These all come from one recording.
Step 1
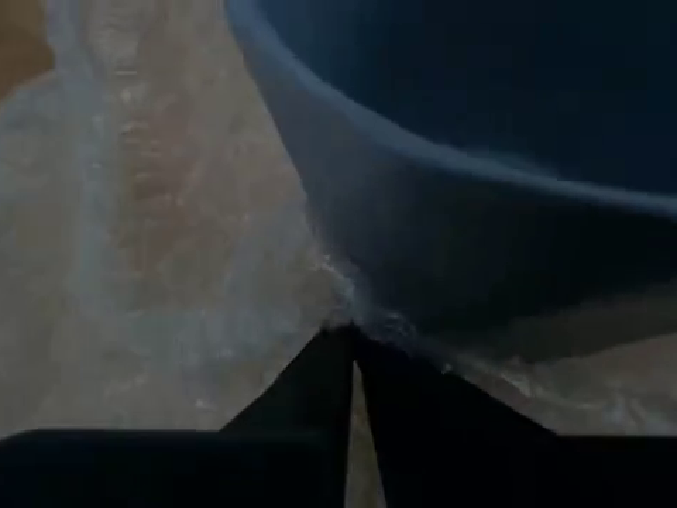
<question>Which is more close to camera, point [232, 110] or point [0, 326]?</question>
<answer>point [0, 326]</answer>
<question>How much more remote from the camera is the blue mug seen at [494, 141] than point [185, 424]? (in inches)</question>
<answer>1.0</answer>
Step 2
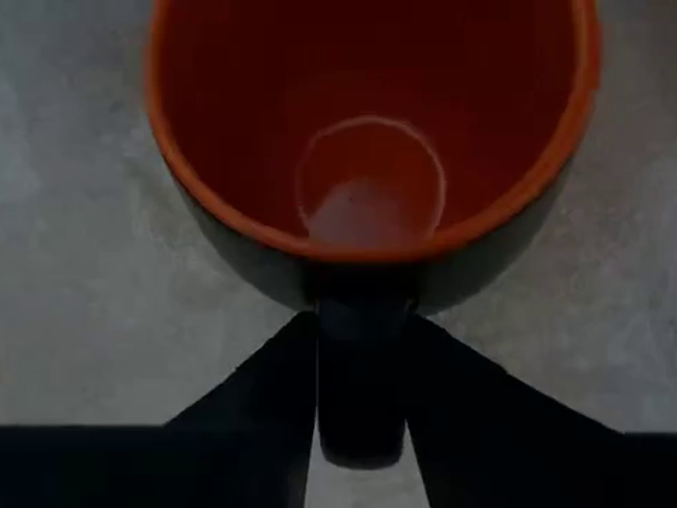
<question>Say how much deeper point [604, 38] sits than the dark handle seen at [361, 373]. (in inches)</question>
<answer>4.7</answer>
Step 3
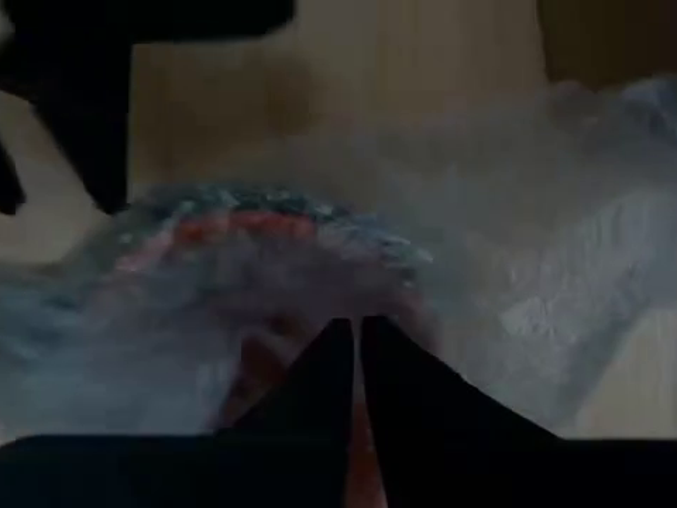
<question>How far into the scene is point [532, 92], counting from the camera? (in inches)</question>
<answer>7.9</answer>
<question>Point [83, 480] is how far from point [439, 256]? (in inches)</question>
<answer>7.4</answer>
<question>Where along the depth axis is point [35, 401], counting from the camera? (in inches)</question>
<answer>7.9</answer>
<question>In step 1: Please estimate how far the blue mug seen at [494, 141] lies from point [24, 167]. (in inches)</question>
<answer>7.1</answer>
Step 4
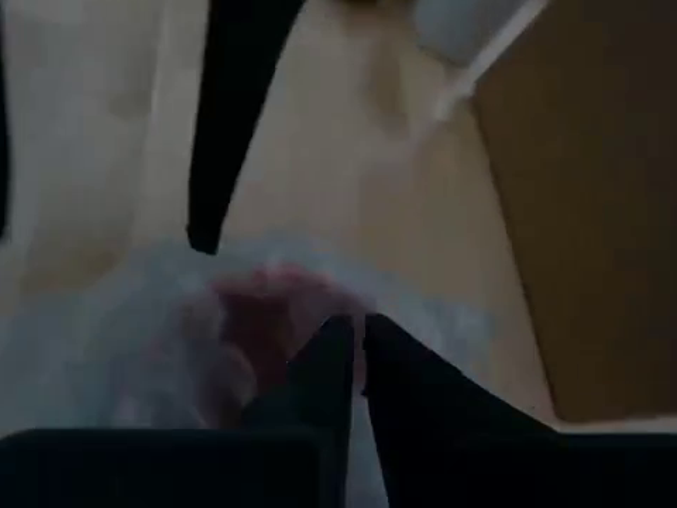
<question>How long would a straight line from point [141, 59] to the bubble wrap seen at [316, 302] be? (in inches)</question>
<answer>6.9</answer>
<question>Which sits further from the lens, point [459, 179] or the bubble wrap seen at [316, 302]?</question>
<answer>point [459, 179]</answer>
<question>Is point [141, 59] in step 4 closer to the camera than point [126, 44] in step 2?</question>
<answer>No</answer>
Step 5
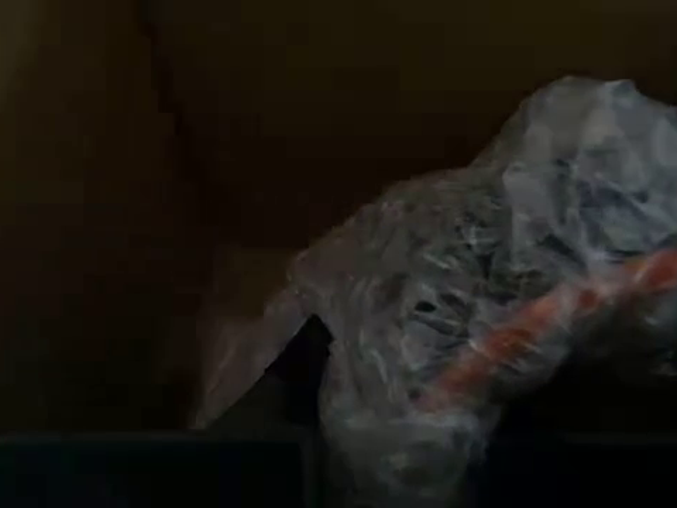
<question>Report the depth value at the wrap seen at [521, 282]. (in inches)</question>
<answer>2.4</answer>
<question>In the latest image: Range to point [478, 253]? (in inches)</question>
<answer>2.6</answer>
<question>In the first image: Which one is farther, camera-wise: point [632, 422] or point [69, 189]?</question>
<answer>point [69, 189]</answer>
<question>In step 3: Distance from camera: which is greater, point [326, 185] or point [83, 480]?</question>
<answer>point [326, 185]</answer>
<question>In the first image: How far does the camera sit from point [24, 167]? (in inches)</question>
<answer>7.0</answer>
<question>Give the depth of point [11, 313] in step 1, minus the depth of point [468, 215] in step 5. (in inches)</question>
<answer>3.3</answer>
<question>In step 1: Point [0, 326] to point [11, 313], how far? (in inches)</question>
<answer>0.2</answer>
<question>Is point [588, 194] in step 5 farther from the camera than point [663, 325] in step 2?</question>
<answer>No</answer>
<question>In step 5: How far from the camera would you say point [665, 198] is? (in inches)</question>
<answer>2.5</answer>
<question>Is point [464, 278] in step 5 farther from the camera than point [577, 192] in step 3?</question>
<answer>No</answer>
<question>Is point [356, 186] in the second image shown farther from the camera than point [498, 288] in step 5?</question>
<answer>Yes</answer>
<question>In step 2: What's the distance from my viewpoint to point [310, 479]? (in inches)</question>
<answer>7.3</answer>
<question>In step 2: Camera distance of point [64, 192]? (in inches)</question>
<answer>8.3</answer>
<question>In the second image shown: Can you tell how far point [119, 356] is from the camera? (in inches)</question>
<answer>7.8</answer>
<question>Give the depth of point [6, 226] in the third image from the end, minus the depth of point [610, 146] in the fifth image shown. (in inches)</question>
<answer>4.9</answer>
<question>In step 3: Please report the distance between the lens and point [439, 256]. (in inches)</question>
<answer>8.2</answer>
